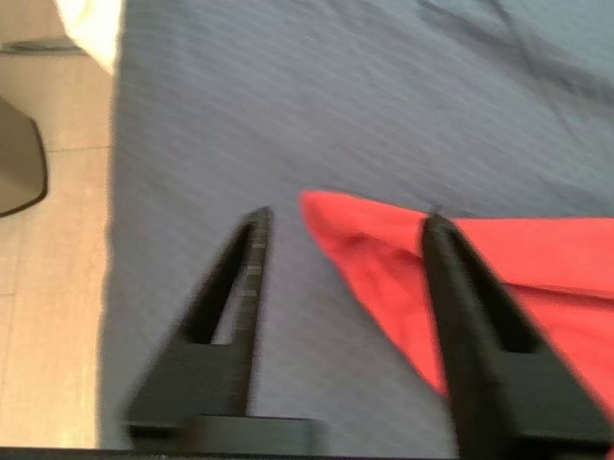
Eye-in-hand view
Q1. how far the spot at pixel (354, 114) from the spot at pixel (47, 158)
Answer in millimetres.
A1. 884

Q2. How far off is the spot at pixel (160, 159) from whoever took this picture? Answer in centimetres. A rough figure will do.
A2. 22

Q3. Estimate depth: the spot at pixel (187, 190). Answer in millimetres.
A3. 215

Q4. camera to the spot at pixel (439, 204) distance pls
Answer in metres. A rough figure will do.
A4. 0.20

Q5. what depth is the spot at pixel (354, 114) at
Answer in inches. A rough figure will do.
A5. 9

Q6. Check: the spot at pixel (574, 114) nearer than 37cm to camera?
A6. Yes.

